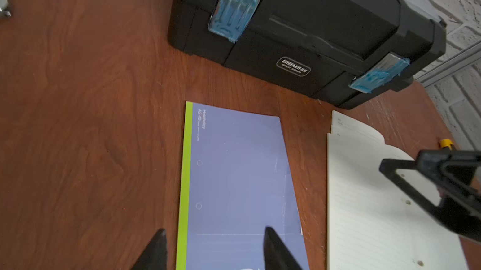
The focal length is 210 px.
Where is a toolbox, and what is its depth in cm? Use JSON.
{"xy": [292, 6], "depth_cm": 25.7}
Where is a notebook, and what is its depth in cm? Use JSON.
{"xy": [236, 186], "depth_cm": 26.8}
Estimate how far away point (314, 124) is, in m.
0.39
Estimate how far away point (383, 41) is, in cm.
29.1
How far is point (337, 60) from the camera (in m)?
0.32
